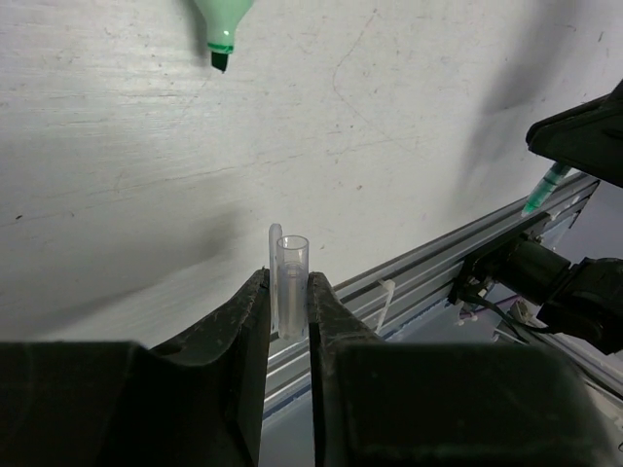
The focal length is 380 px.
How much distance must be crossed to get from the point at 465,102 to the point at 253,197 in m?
0.149

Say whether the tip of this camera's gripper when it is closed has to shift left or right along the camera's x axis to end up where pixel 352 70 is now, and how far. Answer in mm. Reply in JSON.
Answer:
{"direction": "right", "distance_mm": 25}

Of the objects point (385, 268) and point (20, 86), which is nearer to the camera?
point (20, 86)

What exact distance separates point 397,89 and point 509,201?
0.859 ft

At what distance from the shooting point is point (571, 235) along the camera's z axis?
2.156ft

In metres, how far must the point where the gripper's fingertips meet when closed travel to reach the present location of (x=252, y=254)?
0.032

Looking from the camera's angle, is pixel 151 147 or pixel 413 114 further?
pixel 413 114

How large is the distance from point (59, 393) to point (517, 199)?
0.439 m

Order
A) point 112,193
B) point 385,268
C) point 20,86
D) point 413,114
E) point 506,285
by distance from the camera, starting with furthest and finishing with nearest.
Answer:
point 506,285 > point 385,268 > point 413,114 > point 112,193 > point 20,86

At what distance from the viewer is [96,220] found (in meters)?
0.118

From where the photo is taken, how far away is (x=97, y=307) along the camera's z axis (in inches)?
5.34

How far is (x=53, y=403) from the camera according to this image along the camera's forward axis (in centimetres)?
3.1

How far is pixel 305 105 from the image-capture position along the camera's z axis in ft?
0.484

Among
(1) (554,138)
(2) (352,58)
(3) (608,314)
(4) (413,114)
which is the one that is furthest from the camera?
(3) (608,314)

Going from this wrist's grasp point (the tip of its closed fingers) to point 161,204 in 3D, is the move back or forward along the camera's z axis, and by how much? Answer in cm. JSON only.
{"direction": "back", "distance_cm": 1.9}

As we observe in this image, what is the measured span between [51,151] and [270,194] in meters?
0.081

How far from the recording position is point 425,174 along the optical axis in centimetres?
23.9

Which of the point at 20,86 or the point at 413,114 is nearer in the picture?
the point at 20,86

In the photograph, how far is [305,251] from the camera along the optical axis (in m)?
0.132

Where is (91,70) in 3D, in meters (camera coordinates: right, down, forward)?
(-0.054, -0.042, 0.096)

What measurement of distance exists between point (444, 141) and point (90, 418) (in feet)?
0.781

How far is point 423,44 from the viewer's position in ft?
0.566

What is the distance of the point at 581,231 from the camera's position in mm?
645

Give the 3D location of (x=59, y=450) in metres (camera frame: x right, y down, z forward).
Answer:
(-0.019, 0.017, 0.029)

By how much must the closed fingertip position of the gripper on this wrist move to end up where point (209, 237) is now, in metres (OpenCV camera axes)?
(-0.032, -0.016, 0.003)

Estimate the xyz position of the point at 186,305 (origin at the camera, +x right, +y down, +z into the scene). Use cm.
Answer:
(-5.1, 2.9, 16.4)

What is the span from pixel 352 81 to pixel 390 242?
0.128 meters
